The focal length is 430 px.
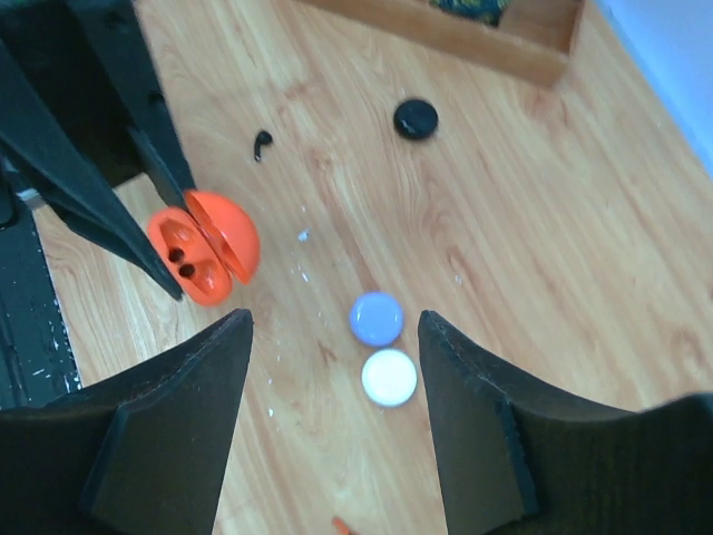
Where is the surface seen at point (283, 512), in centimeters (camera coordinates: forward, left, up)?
(35.8, 5.8, -20.6)

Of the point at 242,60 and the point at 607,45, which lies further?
the point at 607,45

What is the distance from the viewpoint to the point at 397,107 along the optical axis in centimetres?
46.5

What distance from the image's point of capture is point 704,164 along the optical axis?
1.711ft

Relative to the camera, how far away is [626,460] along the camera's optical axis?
0.04m

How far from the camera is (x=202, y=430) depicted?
0.10 meters

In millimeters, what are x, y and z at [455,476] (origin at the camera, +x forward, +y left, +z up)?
(100, -24, -49)

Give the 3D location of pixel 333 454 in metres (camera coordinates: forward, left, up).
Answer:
(0.375, 0.017, -0.165)

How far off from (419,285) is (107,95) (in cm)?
30.8

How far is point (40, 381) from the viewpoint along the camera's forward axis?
1.183 ft

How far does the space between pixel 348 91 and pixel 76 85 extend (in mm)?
338

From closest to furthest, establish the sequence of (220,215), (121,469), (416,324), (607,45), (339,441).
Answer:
(121,469)
(220,215)
(339,441)
(416,324)
(607,45)

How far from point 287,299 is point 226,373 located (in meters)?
0.29

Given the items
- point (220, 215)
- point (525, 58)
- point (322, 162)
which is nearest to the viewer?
point (220, 215)

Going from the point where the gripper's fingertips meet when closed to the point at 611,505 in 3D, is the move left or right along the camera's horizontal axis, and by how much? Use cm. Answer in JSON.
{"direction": "right", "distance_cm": 3.5}

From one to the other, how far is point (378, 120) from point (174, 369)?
1.401 feet

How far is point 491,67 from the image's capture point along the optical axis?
0.51 metres

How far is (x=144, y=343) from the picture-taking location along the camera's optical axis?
0.38m

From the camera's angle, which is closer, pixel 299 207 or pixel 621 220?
pixel 299 207

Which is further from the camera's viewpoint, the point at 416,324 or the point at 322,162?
the point at 322,162

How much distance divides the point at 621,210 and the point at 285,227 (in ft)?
1.22

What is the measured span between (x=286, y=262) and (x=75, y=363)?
202 mm

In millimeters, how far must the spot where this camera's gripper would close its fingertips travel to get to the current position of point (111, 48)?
139

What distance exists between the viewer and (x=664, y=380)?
1.423 ft

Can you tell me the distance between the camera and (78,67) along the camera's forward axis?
0.18 metres

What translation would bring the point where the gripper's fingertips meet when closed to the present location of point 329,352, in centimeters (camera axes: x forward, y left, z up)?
(25.0, 1.6, -6.1)

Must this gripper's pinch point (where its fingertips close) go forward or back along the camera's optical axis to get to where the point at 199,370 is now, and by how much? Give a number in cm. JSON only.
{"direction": "back", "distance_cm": 5.0}
